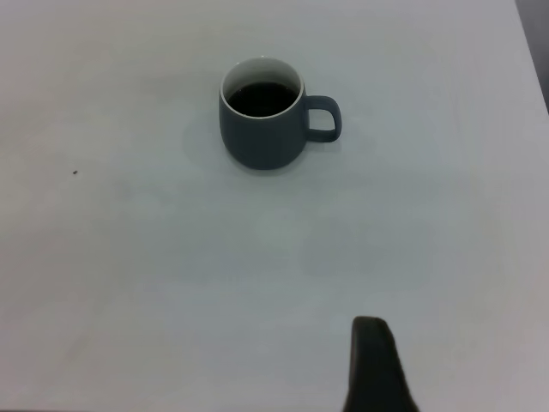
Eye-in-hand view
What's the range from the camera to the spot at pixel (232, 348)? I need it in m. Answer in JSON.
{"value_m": 0.466}
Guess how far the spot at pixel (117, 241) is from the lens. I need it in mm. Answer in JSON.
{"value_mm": 519}
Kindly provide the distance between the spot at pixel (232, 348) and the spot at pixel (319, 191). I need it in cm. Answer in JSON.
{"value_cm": 18.4}
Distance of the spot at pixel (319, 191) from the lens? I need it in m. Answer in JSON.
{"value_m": 0.546}
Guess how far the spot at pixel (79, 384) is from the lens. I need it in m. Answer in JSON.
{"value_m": 0.453}
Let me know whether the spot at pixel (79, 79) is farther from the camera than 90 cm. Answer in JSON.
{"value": false}
